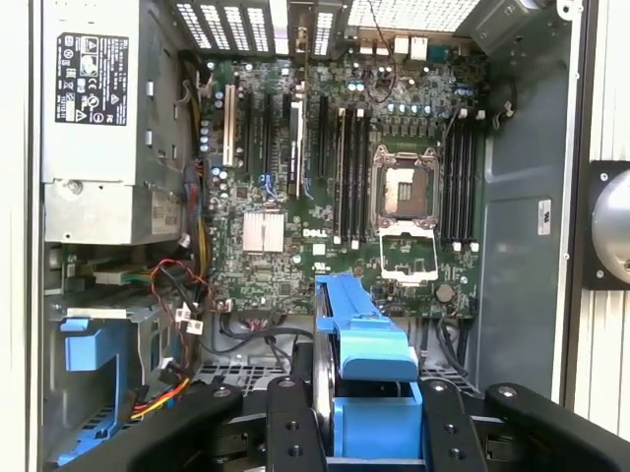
How far is the surface at [9, 347] to the surface at [327, 27]?
A. 58.2 cm B. 91.4 cm C. 143.5 cm D. 37.1 cm
=> D
How much larger is the depth of the surface at [9, 347] than that of the surface at [317, 387]?
A. 17.3 cm B. 10.7 cm
=> A
Quick one: depth of the surface at [162, 177]?
A. 71.3 cm B. 49.0 cm C. 23.2 cm D. 33.8 cm
=> D
